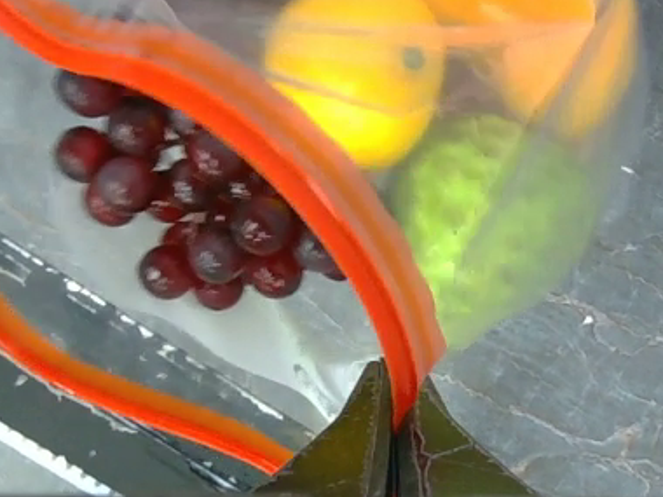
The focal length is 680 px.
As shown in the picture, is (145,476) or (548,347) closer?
(548,347)

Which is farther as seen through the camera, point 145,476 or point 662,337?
point 145,476

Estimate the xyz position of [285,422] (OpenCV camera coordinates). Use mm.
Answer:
(-28, 105, 410)

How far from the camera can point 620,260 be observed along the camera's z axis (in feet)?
1.135

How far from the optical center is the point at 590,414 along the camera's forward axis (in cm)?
37.0

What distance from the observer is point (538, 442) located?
1.248ft

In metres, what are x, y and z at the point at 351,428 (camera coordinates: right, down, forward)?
(0.003, 0.028, 0.103)

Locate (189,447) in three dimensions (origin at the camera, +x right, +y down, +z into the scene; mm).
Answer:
(-88, 124, 428)

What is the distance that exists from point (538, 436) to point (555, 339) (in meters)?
0.062

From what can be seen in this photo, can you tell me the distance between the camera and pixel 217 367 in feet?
1.345

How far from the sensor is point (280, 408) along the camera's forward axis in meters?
0.409

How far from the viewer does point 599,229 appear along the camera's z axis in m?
0.345

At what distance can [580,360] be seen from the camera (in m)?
0.364

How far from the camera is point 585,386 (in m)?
0.367

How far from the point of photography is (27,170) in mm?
403

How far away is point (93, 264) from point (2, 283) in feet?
0.199

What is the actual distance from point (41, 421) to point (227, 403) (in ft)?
0.407

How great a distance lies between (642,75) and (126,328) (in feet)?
1.039

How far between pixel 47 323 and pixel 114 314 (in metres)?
0.044

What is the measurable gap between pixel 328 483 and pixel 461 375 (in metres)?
0.310

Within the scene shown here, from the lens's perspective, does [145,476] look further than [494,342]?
Yes
